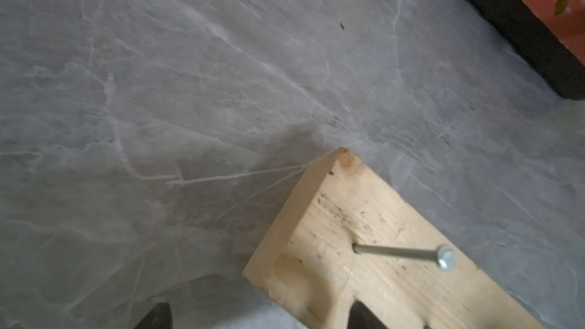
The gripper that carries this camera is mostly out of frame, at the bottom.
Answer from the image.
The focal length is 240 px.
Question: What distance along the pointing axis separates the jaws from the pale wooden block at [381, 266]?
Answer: Looks like 2.5 centimeters.

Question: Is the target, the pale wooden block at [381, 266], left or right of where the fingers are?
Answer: Looks like right.

